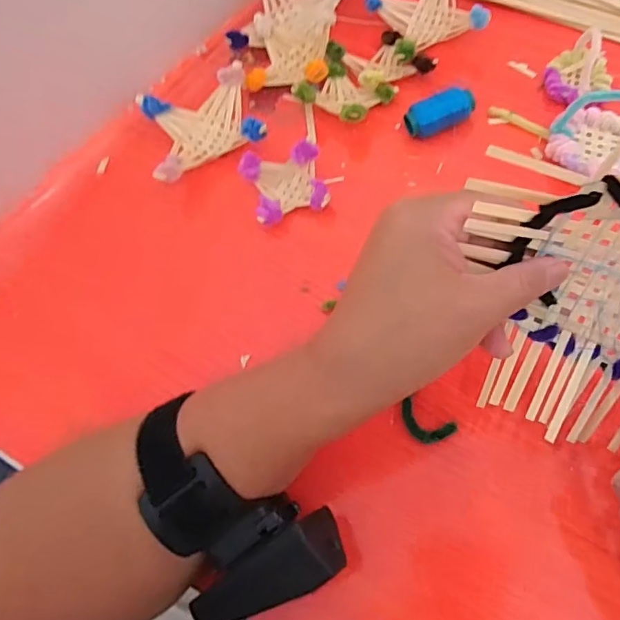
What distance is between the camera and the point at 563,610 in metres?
0.26

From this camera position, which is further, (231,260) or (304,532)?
(231,260)

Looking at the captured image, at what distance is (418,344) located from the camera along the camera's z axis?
219mm

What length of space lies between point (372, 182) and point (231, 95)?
0.14m

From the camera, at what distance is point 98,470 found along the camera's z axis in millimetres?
262

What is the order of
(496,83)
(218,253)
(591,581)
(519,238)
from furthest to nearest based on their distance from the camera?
(218,253) → (496,83) → (591,581) → (519,238)

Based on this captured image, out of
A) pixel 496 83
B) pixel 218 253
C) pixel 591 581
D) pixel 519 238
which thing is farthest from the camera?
pixel 218 253

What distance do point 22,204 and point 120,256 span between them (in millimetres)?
86

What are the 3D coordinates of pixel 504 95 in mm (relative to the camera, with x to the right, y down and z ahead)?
(160, -176, 399)

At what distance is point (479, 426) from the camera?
0.30 meters

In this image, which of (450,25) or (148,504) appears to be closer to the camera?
(148,504)

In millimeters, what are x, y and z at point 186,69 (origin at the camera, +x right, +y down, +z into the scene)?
(-102, -209, 467)

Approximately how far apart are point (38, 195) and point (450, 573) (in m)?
0.38

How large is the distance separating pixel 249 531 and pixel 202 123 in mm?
310

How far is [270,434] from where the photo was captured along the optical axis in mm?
232

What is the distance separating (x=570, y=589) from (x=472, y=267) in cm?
17.3

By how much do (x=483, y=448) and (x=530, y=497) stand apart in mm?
35

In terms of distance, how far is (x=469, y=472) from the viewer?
29.2 centimetres

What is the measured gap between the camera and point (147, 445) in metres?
0.26

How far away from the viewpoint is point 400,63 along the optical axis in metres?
0.42

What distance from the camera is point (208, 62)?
18.64 inches

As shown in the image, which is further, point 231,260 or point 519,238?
point 231,260

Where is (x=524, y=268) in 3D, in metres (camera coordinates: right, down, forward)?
(0.099, -0.019, 0.229)
